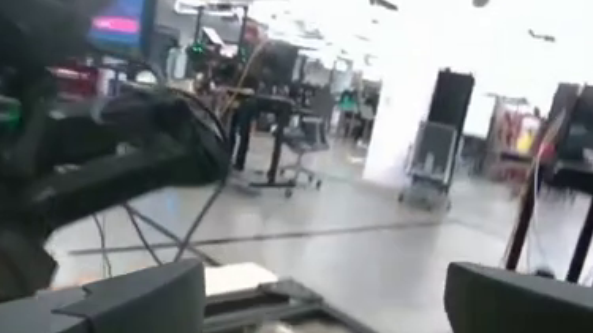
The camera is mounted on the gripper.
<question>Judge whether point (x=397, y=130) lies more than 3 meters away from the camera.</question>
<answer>Yes.</answer>
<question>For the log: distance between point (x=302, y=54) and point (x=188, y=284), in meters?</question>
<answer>About 5.785 meters.</answer>
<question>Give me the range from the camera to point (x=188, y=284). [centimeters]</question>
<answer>About 9.1 centimeters.</answer>
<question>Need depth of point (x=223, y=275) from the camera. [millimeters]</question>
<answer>About 698 millimeters.</answer>
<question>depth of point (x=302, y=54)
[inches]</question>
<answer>About 225.9 inches.</answer>
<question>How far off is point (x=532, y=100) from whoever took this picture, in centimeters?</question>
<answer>About 523.3 centimeters.</answer>
